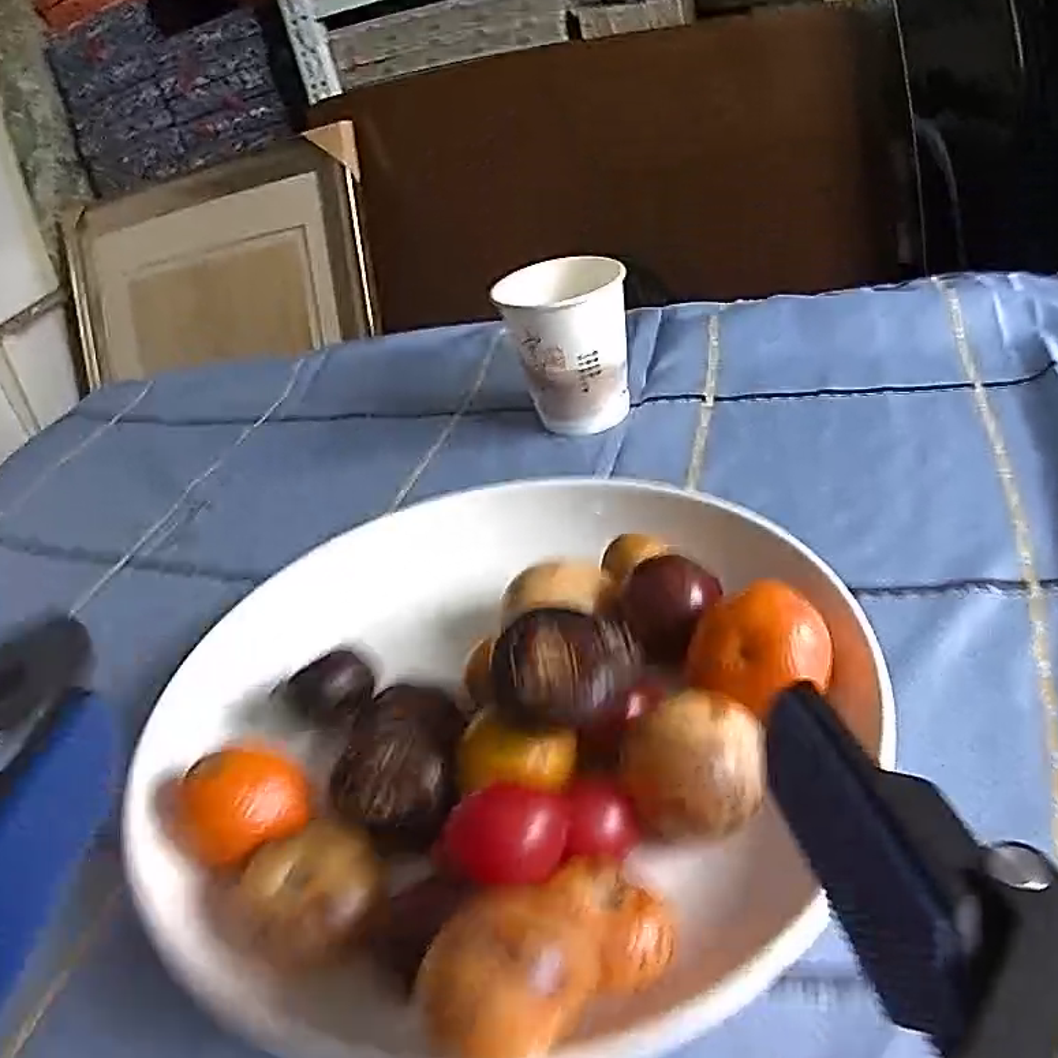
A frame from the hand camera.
Someone ordered these by distance from the lens, farthest first: the paper cup, then the red fruit at (504, 832). Is that wrong or correct?
Answer: correct
Stretching a string straight from the camera to each, which of the red fruit at (504, 832) or the paper cup needs less string?
Answer: the red fruit
In top-left-origin pixel coordinates, is the y of the red fruit at (504, 832) minus the y of the paper cup positive or negative?
Answer: positive
